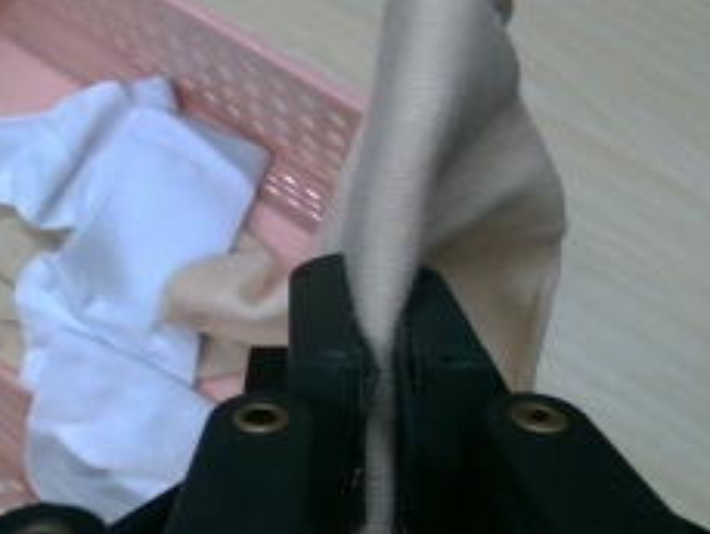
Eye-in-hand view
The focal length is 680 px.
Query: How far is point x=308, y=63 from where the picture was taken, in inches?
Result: 14.4 inches
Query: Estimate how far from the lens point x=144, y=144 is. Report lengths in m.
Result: 0.318 metres
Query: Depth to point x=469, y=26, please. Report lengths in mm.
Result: 92 millimetres
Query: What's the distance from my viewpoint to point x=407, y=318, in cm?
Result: 9.1 centimetres
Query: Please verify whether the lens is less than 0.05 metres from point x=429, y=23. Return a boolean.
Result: false
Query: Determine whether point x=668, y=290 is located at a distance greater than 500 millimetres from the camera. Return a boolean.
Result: false
